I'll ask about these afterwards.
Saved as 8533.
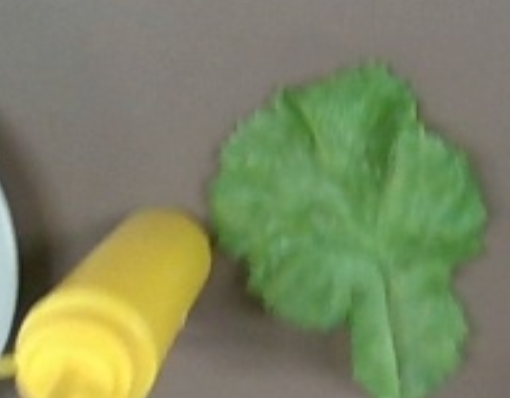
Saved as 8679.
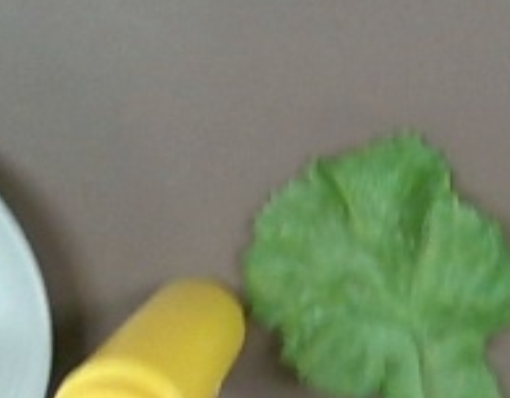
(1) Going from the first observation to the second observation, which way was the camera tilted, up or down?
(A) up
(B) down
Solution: (A) up
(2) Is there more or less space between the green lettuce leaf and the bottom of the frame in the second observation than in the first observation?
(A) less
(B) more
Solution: (A) less
